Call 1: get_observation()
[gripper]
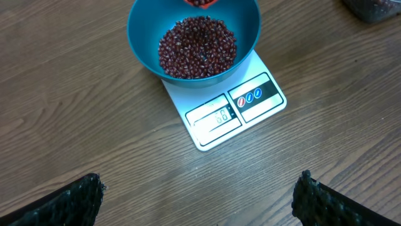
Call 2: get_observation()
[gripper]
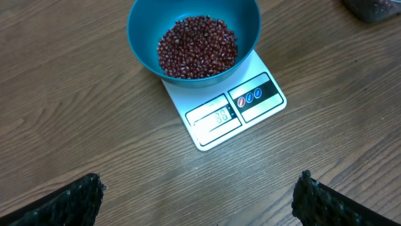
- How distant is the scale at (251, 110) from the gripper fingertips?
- around 224 millimeters
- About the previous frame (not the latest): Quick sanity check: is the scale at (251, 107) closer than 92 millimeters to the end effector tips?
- no
